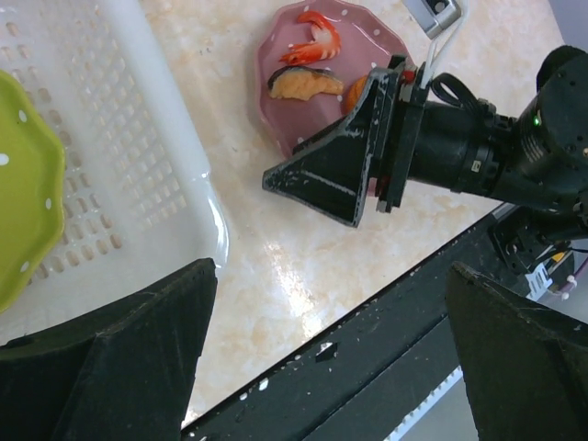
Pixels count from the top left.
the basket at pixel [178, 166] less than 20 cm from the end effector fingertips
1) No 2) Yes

2) Yes

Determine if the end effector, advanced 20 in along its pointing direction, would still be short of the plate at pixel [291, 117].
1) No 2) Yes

1) No

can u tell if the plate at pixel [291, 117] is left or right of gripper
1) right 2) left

2) left

